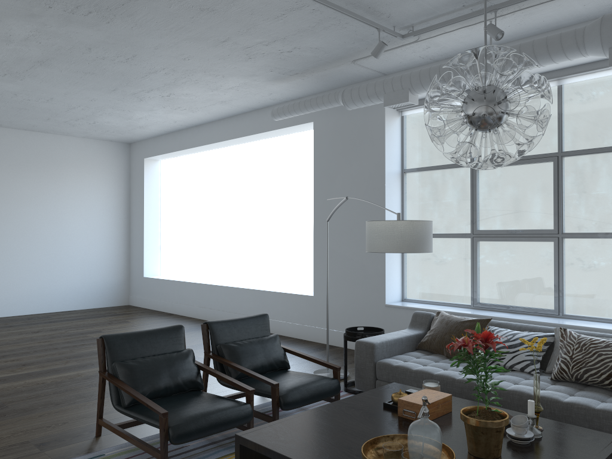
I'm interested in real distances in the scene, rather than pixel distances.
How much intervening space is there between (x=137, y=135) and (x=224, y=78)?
4157mm

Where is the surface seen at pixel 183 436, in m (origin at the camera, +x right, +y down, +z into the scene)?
(-0.70, 1.18, 3.02)

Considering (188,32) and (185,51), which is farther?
(185,51)

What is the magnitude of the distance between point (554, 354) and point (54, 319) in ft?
25.4

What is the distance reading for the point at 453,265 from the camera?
1660 centimetres

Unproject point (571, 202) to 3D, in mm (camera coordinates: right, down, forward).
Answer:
(8818, -885, 17632)

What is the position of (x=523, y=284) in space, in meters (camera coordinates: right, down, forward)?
(7.14, 1.80, 17.43)

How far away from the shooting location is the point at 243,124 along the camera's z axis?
8002 mm

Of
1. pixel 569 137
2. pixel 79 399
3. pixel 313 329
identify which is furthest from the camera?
pixel 569 137

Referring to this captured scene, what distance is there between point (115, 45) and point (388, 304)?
394cm

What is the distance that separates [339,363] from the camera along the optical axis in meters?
5.70

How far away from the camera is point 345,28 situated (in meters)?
4.74

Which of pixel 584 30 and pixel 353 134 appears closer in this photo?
pixel 584 30

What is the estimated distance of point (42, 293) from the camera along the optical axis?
372 inches

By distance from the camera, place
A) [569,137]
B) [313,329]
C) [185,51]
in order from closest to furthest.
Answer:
[185,51], [313,329], [569,137]

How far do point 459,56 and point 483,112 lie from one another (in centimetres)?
30

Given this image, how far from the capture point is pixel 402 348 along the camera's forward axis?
440 centimetres

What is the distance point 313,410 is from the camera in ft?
9.60

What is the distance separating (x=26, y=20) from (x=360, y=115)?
3583mm

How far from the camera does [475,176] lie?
223 inches

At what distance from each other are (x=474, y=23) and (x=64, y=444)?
4.58 meters

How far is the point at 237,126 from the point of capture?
8110mm

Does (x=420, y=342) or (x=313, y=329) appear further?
(x=313, y=329)
